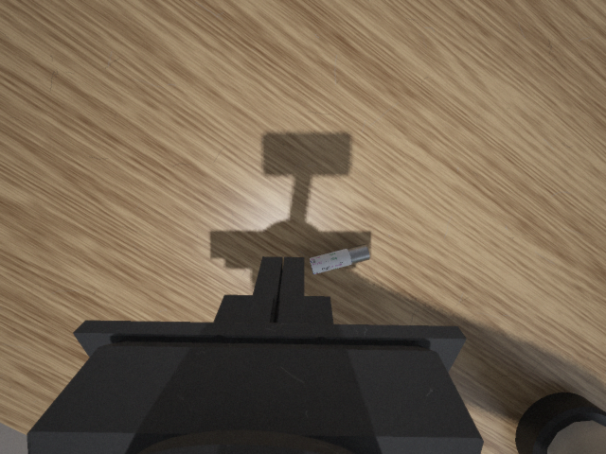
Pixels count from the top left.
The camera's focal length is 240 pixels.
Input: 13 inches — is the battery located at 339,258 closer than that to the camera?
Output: yes
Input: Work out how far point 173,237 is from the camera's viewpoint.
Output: 8.0 inches from the camera.
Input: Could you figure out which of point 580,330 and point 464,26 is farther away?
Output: I'd go with point 580,330.
